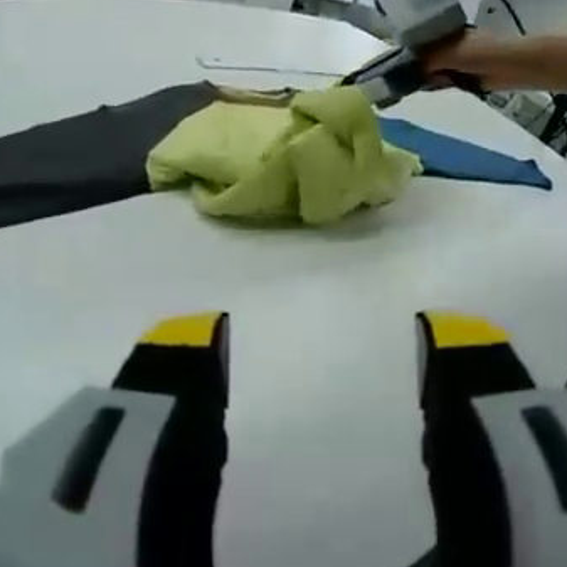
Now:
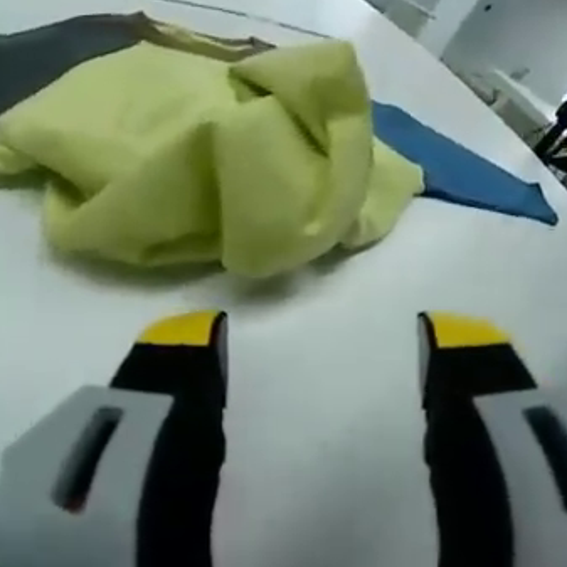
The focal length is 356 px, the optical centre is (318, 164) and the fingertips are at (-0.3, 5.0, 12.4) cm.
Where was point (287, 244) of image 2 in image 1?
[336, 200]
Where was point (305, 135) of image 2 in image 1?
[342, 145]
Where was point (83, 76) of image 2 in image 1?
[191, 124]
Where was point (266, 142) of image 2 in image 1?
[320, 151]
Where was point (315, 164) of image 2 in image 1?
[349, 160]
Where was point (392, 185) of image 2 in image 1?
[397, 168]
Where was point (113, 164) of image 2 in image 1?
[238, 169]
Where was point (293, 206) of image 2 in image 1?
[338, 179]
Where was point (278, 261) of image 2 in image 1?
[332, 214]
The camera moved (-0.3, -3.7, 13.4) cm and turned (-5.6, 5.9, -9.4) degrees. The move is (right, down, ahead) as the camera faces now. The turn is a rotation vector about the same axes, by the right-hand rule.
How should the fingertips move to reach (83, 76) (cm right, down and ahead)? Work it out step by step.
Same point in image 1: (191, 124)
Lens distortion: too large to triangulate
Depth by eye: about 18.7 cm
Right of the camera: about -15.1 cm
Down from the camera: about -5.7 cm
From the fingertips = (right, down, depth) - fingertips = (-15.1, -5.7, 18.7) - (-0.3, 5.0, 12.4) = (-14.8, -10.7, 6.3) cm
Between the fingers? no
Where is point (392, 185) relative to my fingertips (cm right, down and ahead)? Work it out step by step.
Same point in image 1: (397, 168)
Lens distortion: small
Without the rotation = (397, 168) rotated by (5.6, -5.9, 9.4) degrees = (361, 143)
Shift in y = 143 - 185 = -42 px
Pixels from centre = 143 - 164 = -21 px
Depth = (focal length * move down - pixels from centre * move ahead) / shift = (356 * (-3.7) - (-21) * 13.4) / (-42) = (-1317.2 - (-281.4)) / (-42) = -1035.8 / (-42) = 24.7 cm
Right of the camera = (x - centre x) * depth / focal length = (392 - 318) * 24.7 / 356 = 5.1 cm
Down from the camera = (y - centre y) * depth / focal length = (185 - 164) * 24.7 / 356 = 1.5 cm
From the fingertips = (right, down, depth) - fingertips = (5.1, 1.5, 24.7) - (-0.3, 5.0, 12.4) = (5.4, -3.5, 12.3) cm
Between the fingers? no
